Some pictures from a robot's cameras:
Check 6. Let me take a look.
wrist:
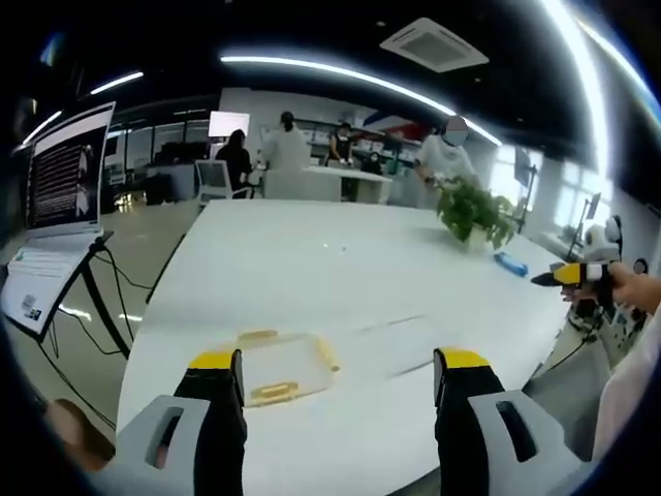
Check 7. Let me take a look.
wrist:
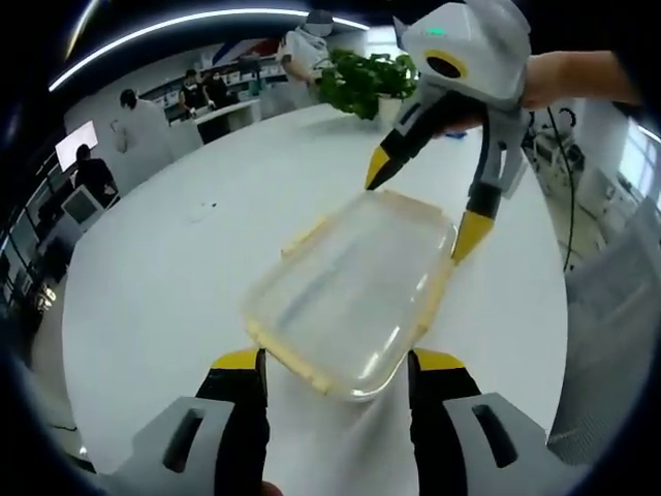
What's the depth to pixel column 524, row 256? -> 0.23 m
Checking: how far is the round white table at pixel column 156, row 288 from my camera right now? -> 0.23 m
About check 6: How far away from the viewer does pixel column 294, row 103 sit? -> 4.08 m
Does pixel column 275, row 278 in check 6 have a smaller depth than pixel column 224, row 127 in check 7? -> yes
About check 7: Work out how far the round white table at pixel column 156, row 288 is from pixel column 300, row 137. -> 0.56 m
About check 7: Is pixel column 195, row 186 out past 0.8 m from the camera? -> no
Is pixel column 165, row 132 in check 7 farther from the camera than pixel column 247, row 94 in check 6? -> no
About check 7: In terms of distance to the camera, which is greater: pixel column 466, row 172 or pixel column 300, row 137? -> pixel column 300, row 137
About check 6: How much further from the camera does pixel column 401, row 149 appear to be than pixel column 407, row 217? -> 3.13 m
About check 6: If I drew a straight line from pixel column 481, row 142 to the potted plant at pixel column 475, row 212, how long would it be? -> 5.56 m
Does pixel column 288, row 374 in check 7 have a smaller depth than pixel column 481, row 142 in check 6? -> yes
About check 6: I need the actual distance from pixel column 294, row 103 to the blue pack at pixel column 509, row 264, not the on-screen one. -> 4.98 m
